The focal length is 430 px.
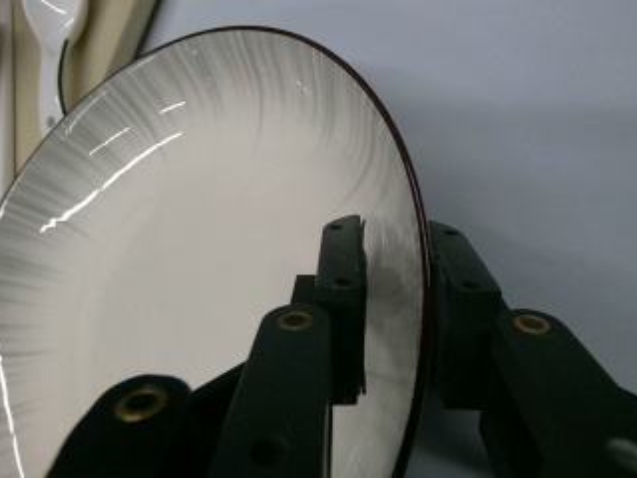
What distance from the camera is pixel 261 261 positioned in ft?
0.599

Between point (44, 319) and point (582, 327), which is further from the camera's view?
point (44, 319)

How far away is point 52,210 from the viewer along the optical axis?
8.72 inches

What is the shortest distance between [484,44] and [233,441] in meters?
0.156

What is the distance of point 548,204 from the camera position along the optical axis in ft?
0.431

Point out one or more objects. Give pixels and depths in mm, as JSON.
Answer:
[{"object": "plate", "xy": [178, 247], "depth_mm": 205}, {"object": "spoon", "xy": [54, 30], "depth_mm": 257}]

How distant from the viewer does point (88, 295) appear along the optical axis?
0.221 meters

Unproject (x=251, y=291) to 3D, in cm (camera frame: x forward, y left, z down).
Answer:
(18.0, 2.7, 2.2)

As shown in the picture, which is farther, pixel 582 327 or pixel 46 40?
pixel 46 40

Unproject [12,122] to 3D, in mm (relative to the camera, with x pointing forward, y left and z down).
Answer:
(269, 181, -69)

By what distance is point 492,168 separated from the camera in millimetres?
142

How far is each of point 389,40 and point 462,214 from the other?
0.262 ft

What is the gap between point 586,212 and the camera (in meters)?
0.126

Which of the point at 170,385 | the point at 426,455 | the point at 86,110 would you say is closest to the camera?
the point at 170,385

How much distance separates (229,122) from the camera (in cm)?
19.9

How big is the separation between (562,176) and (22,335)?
9.53 inches

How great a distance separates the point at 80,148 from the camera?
21.6cm

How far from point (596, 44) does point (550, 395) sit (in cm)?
13.2
